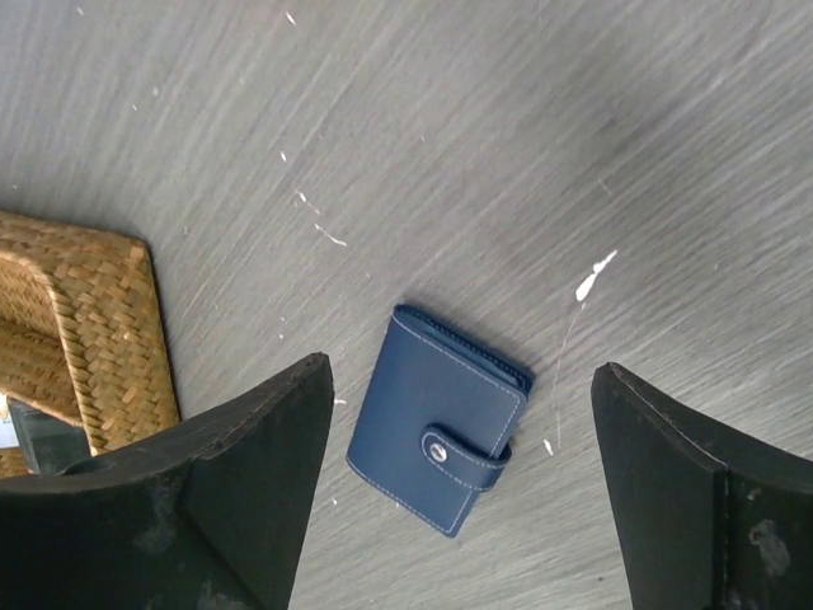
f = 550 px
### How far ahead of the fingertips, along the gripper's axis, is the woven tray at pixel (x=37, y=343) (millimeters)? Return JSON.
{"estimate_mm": 158}

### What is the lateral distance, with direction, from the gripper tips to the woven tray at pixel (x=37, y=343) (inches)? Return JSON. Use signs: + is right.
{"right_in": -13}

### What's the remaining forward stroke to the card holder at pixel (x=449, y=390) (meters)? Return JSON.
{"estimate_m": 0.05}

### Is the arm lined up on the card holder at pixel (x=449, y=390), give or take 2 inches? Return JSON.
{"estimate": false}

